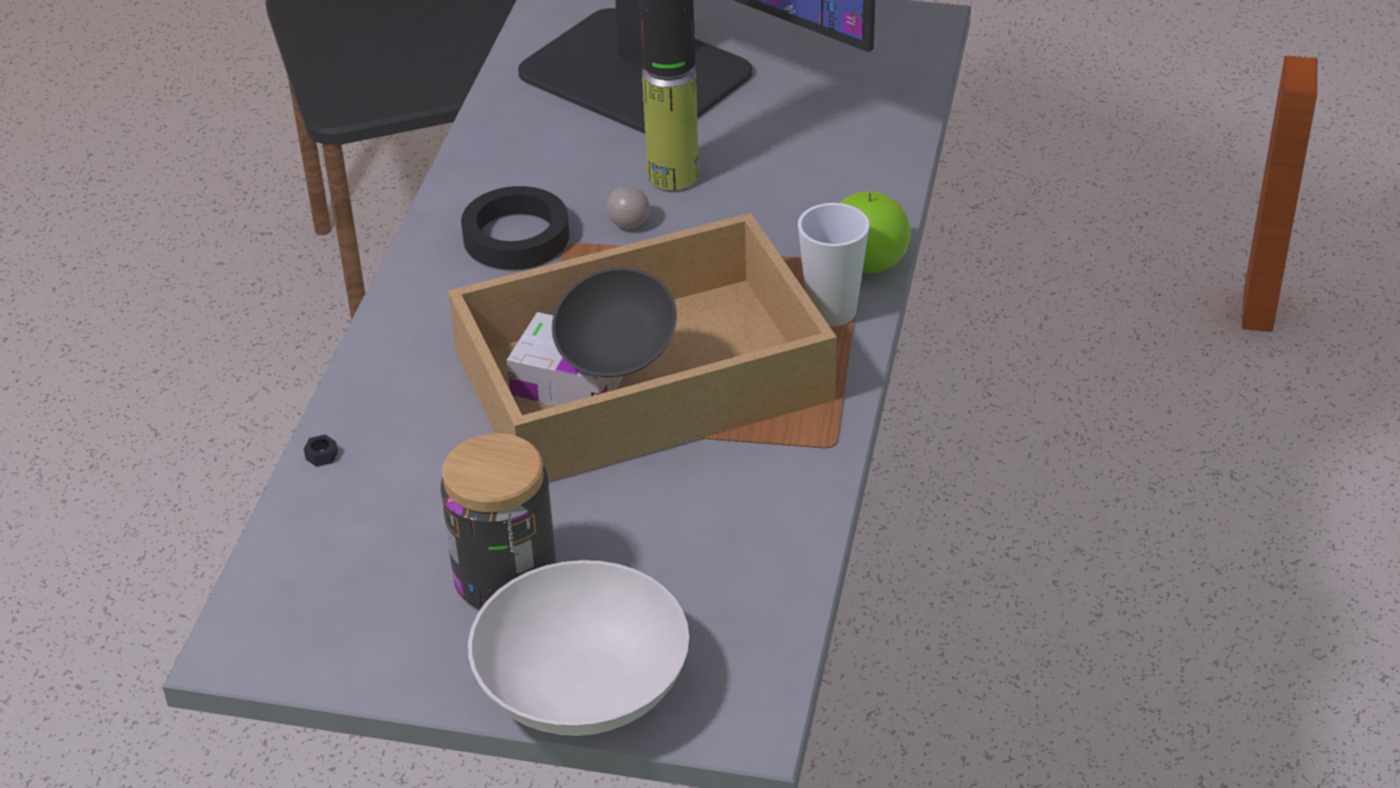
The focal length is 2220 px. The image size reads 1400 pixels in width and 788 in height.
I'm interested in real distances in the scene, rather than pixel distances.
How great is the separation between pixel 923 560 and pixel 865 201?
108.3cm

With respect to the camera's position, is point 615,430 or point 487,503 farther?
point 615,430

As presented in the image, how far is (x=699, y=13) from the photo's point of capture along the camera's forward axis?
8.288ft

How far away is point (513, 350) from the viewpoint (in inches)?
79.05

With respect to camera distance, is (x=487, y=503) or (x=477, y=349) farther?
(x=477, y=349)

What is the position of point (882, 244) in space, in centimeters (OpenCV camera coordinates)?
(17.3, -14.2, 211.0)

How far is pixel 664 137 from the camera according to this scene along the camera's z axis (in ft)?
7.29

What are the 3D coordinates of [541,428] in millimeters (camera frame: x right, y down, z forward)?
(-136, 30, 1906)

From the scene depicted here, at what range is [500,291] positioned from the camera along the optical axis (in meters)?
2.04

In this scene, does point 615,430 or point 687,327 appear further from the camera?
point 687,327

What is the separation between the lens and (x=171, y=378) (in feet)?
11.30

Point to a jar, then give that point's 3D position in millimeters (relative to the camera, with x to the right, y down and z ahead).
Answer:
(495, 514), at (-162, 95, 1759)

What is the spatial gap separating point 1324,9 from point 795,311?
97.38 inches

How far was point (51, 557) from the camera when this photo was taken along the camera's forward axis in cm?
315.8

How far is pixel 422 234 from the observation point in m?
2.23

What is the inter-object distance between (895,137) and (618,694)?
31.95 inches

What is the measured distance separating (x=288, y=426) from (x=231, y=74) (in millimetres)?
1001

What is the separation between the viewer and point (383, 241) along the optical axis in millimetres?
3695

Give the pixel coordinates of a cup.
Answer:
(833,258)
